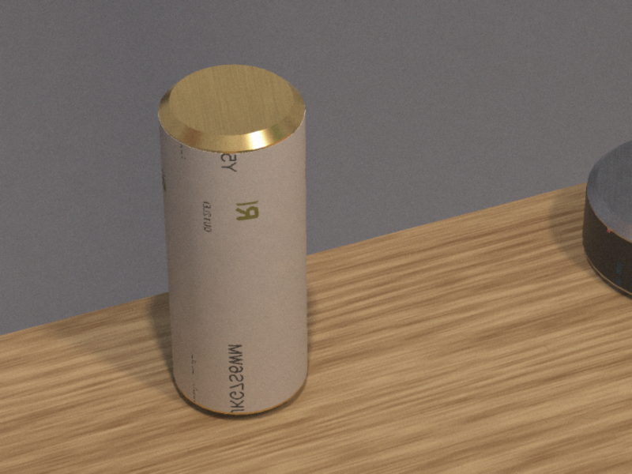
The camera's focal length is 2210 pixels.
If I drew a straight line from the spot at pixel (453, 235) to the can at (235, 237), how long would it be?
(A) 0.17 meters (B) 0.35 meters (C) 0.72 meters (D) 1.47 meters
Answer: A
What's the distance between the spot at pixel (464, 59) and the spot at pixel (272, 385)?
(A) 1.46 meters (B) 2.93 meters
Answer: A
depth from camera for the can at (235, 237)
(A) 1.21 meters (B) 0.80 meters
Answer: B
How far off is the spot at pixel (272, 385) from whoever took this picture?
(A) 1.69 meters (B) 0.85 meters
Answer: B
